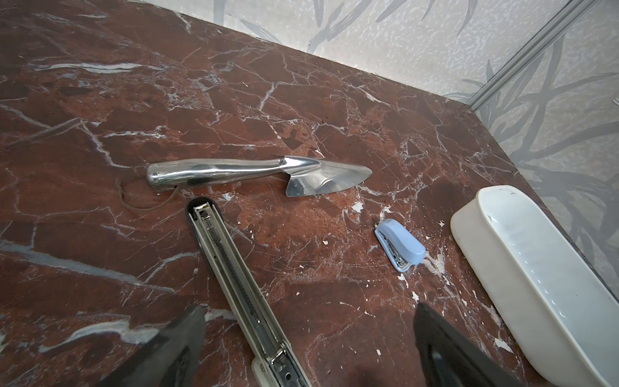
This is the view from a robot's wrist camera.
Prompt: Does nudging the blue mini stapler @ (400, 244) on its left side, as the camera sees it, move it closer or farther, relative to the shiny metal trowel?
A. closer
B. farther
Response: B

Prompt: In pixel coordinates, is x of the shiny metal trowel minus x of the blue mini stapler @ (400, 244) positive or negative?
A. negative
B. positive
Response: A

